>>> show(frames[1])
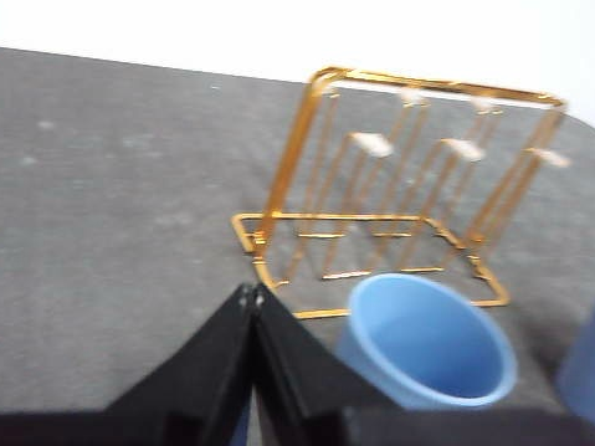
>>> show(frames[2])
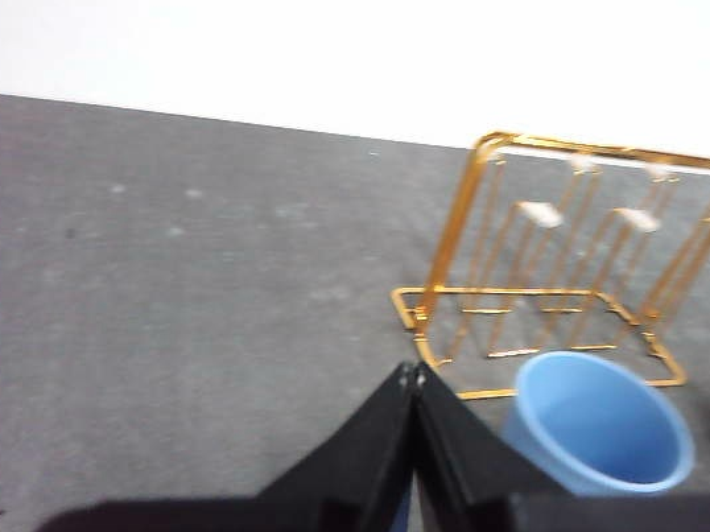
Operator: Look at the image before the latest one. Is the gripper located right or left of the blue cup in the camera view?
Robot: left
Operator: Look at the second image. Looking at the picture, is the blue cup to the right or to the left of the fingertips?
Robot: right
